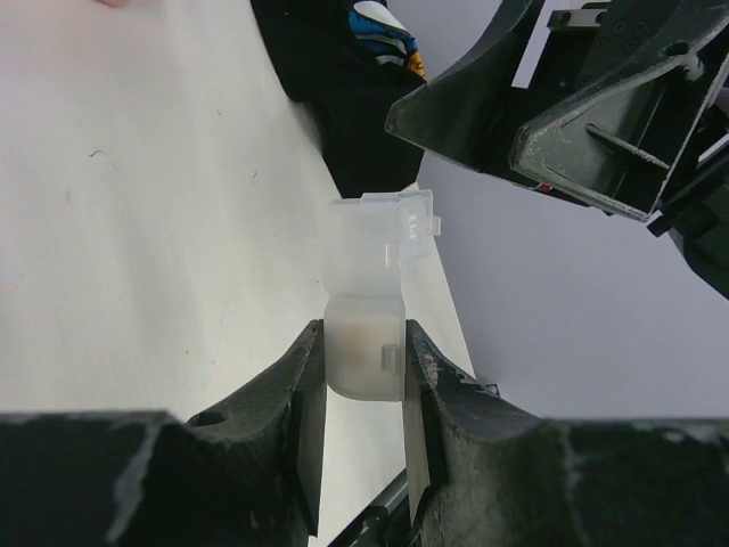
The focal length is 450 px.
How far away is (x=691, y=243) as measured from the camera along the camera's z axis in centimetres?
25.7

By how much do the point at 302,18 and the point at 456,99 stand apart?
0.349 meters

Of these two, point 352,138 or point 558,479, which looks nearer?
point 558,479

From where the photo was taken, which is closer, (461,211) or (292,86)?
(292,86)

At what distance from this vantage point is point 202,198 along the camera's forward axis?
334mm

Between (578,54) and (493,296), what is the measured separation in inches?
20.89

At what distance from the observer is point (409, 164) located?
559 millimetres

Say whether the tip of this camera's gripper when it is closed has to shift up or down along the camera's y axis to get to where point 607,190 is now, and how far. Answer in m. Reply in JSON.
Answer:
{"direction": "up", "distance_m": 0.054}

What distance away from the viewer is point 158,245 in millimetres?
292

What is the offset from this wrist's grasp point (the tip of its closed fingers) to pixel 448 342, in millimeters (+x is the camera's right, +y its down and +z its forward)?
(112, 81, 487)

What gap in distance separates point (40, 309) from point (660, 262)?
2.252ft

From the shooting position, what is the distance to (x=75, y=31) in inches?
11.22

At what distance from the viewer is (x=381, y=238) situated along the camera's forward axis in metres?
0.112

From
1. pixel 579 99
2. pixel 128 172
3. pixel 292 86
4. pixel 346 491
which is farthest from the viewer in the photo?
pixel 292 86

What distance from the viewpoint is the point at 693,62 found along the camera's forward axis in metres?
0.167

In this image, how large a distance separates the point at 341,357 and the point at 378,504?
0.346m

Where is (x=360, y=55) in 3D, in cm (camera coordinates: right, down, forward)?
(-1.3, -26.0, 52.9)

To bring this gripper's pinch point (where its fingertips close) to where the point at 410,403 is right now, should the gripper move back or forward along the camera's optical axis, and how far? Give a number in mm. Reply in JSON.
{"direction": "back", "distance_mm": 45}

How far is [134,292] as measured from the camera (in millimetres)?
270

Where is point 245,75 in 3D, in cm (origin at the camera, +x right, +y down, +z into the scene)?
(-12.0, -18.7, 42.0)

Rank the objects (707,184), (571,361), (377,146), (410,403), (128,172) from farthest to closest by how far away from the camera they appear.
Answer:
(571,361) > (377,146) > (128,172) > (707,184) > (410,403)

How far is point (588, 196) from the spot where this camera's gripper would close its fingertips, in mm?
102

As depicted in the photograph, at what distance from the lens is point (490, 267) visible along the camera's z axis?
2.393 ft

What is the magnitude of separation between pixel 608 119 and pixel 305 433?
15.9 centimetres

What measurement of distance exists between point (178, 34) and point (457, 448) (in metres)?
0.414

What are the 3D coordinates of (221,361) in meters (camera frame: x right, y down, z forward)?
(-0.104, 0.062, 0.308)

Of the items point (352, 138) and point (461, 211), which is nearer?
point (352, 138)
